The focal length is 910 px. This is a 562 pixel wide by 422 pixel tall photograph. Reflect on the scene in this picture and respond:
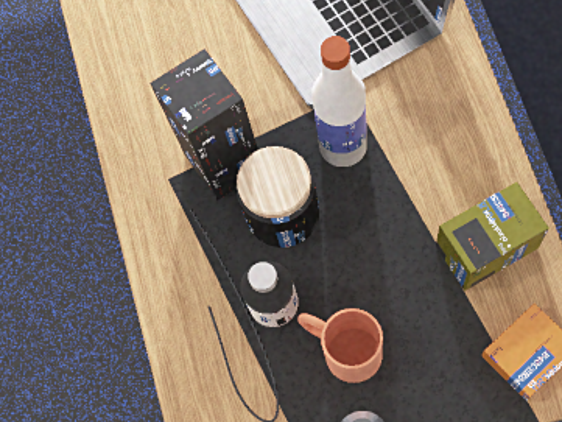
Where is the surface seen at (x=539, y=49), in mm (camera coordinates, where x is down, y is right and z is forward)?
(-316, 503, 1766)

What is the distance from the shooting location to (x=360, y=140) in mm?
1098

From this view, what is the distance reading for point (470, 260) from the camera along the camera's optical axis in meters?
1.010

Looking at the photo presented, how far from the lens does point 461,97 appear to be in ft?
3.822

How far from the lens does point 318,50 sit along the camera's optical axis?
3.918ft

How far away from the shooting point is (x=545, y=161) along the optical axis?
1.916 m

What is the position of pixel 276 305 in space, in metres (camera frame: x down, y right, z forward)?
(0.104, -0.005, 0.996)

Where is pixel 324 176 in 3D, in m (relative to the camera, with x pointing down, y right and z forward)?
(-0.043, 0.055, 1.144)

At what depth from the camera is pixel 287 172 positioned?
3.381 ft

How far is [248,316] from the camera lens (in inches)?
42.79

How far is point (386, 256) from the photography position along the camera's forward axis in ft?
3.606

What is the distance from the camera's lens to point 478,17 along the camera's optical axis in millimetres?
2053
